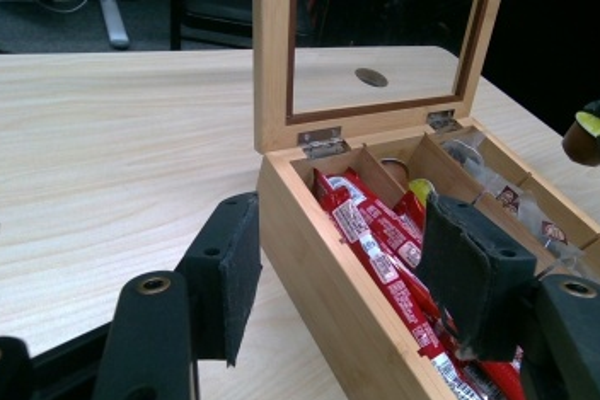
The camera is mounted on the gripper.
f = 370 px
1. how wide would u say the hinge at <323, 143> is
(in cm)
roughly 2.0 centimeters
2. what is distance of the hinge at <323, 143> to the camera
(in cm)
Estimated at 26.7 centimeters.
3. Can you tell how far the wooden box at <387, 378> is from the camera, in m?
Approximately 0.187 meters.
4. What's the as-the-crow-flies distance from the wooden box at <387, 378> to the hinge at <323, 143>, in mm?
158 millimeters or so.
